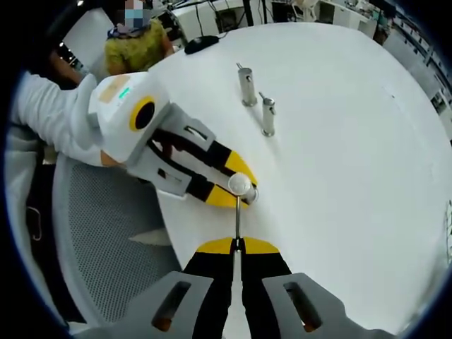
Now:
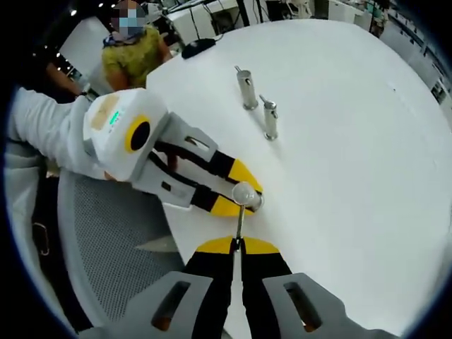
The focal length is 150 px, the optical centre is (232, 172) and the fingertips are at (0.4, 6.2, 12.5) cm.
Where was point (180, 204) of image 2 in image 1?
[175, 192]
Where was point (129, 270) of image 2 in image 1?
[122, 263]
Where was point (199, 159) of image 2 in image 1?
[197, 148]
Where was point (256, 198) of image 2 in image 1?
[251, 191]
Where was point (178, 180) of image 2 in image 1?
[174, 168]
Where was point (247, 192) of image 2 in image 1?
[243, 183]
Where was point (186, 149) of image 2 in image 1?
[184, 138]
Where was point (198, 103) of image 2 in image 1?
[198, 97]
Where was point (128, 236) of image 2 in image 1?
[120, 226]
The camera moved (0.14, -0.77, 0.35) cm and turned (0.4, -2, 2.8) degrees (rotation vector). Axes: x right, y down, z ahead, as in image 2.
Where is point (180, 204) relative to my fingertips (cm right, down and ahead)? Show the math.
Same point in image 1: (175, 192)
Lens distortion: small
Without the rotation = (175, 192) rotated by (-0.4, 2, -2.8) degrees = (182, 195)
Parallax in y = 195 - 204 = -9 px, too small to triangulate
Depth by eye ~ 13.4 cm
Right of the camera ~ -5.0 cm
Down from the camera ~ 3.1 cm
From the fingertips = (right, down, depth) - fingertips = (-5.0, 3.1, 13.4) - (0.4, 6.2, 12.5) = (-5.4, -3.1, 0.9) cm
Between the fingers? no
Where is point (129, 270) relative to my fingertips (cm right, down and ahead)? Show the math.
Same point in image 1: (122, 263)
Lens distortion: too large to triangulate
Depth by eye ~ 14.2 cm
Right of the camera ~ -15.0 cm
Down from the camera ~ 14.4 cm
From the fingertips = (right, down, depth) - fingertips = (-15.0, 14.4, 14.2) - (0.4, 6.2, 12.5) = (-15.4, 8.2, 1.7) cm
Between the fingers? no
